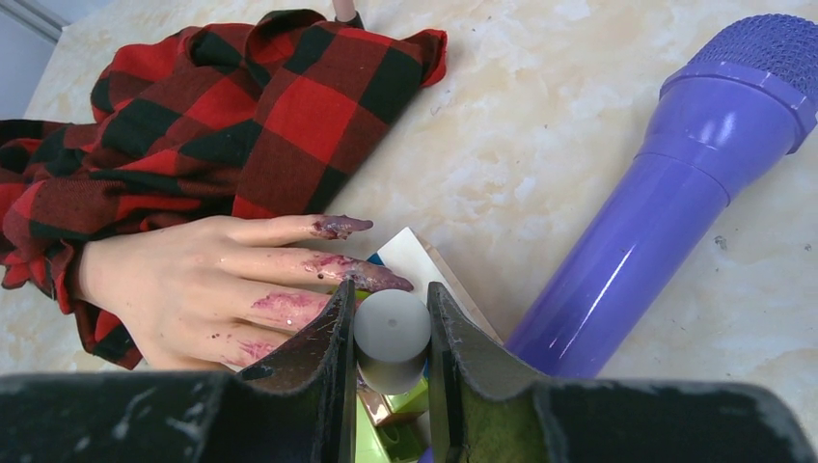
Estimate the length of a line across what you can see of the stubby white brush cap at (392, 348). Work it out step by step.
Actual span: about 3.4 cm
Edges: (392, 289), (392, 394)
Apparent span = 394 - 289 = 105 px
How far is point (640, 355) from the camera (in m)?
0.161
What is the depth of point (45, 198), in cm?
21.1
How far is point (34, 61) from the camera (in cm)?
61.9
